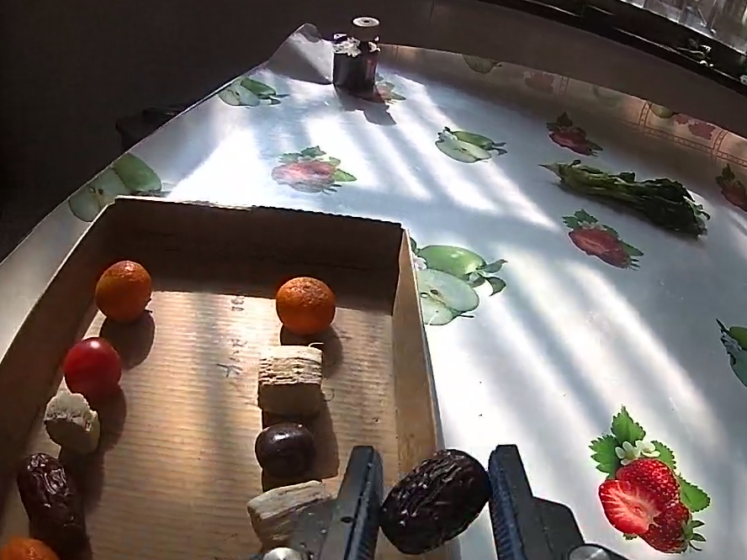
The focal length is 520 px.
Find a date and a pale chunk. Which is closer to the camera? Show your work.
Date: at (437, 502), depth ≈ 11.0 cm
Pale chunk: at (279, 504), depth ≈ 18.2 cm
Compare the depths: 11.0 < 18.2
Closer: date
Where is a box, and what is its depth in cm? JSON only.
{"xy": [414, 366], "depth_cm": 25.5}
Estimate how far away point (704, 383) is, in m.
0.334
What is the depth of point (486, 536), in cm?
22.2
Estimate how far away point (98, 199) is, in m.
0.315
